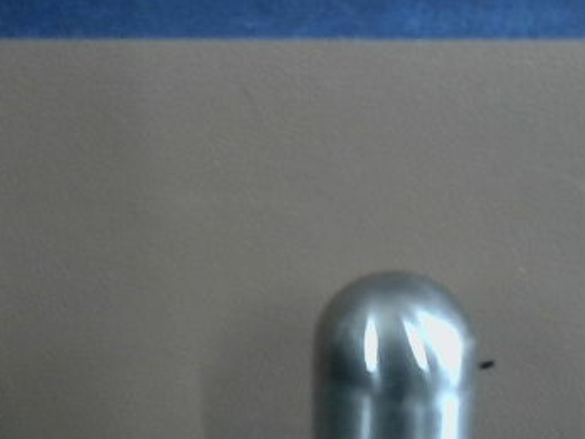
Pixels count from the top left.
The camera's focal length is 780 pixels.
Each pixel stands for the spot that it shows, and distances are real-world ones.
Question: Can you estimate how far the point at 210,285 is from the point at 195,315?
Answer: 0.7 cm

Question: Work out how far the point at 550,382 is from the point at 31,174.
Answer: 10.7 cm

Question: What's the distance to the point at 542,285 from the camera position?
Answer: 14.4 cm

